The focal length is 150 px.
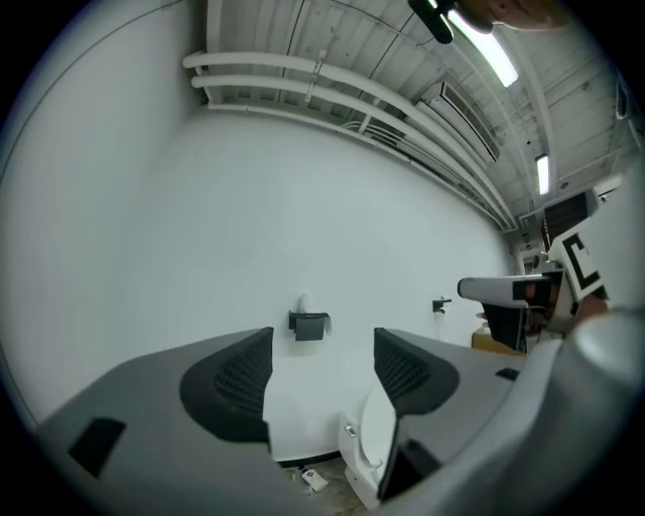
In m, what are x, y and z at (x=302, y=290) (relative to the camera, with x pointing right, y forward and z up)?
(-0.105, 0.741, -0.171)

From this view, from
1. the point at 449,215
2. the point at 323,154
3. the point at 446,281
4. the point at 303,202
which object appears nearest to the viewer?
the point at 303,202

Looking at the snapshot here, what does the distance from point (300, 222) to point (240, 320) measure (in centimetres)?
58.1

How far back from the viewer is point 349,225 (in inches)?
36.00

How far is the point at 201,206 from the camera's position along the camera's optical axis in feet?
2.105

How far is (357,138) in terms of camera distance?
3.783ft

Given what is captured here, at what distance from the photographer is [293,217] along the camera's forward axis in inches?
31.66

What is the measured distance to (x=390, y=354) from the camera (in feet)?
0.237

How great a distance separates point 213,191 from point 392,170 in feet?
4.585

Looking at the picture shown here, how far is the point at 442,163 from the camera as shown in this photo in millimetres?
1265

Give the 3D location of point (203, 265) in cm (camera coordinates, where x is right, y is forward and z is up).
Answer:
(-56.4, 60.1, -4.3)

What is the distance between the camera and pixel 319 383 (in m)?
0.660

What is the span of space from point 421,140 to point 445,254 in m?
1.070

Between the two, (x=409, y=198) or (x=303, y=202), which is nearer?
(x=303, y=202)

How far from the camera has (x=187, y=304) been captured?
0.541m

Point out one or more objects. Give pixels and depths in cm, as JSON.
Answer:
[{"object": "toilet paper roll", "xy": [305, 302], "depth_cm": 68.9}]

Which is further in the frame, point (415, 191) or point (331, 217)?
point (415, 191)

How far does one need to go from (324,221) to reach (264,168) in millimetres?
483
